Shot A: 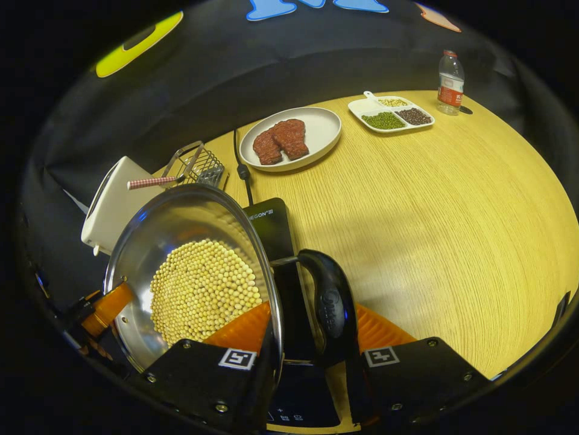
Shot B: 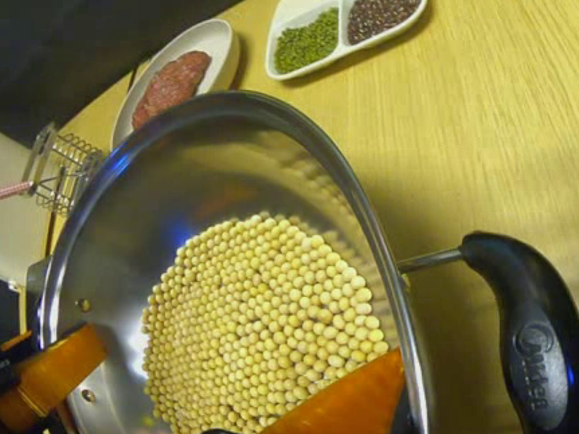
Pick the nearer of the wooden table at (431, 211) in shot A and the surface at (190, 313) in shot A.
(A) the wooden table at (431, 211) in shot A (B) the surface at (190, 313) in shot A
(B) the surface at (190, 313) in shot A

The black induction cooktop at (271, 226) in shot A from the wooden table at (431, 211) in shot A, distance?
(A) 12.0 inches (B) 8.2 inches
(B) 8.2 inches

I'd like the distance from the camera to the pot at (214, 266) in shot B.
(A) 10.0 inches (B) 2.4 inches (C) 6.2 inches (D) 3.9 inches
(A) 10.0 inches

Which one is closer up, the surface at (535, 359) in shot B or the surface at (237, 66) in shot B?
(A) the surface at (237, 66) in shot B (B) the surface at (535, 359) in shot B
(B) the surface at (535, 359) in shot B

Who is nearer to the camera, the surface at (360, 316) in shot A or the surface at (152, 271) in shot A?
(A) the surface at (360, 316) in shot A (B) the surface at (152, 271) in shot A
(A) the surface at (360, 316) in shot A

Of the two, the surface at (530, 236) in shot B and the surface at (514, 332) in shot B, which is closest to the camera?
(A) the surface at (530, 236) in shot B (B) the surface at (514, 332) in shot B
(B) the surface at (514, 332) in shot B

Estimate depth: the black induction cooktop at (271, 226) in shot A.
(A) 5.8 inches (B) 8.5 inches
(B) 8.5 inches

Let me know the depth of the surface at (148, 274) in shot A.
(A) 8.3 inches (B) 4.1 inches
(A) 8.3 inches

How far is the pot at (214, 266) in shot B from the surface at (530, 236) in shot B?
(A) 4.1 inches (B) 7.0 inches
(B) 7.0 inches

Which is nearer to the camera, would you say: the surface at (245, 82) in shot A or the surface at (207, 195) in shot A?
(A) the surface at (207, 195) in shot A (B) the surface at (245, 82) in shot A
(A) the surface at (207, 195) in shot A

